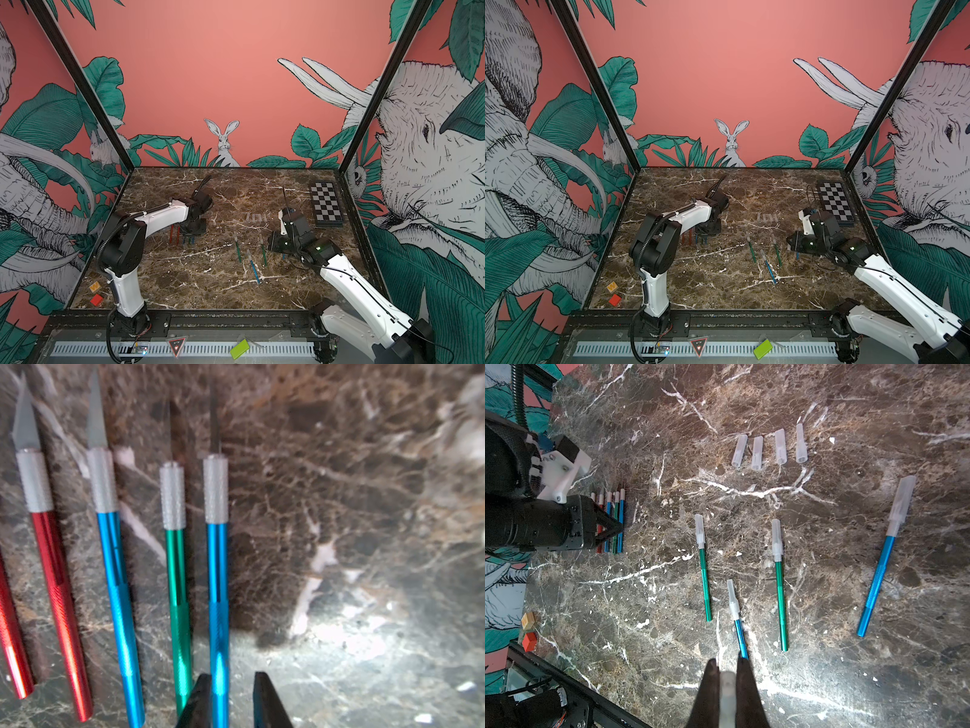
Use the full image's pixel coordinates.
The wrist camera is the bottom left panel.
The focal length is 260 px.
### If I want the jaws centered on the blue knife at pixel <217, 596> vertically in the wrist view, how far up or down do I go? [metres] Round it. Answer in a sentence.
According to the wrist camera, the blue knife at pixel <217, 596> sits relative to the claw's center line at 0.03 m up.

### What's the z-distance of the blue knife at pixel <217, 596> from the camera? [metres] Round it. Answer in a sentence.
The distance from the camera to the blue knife at pixel <217, 596> is 0.10 m.

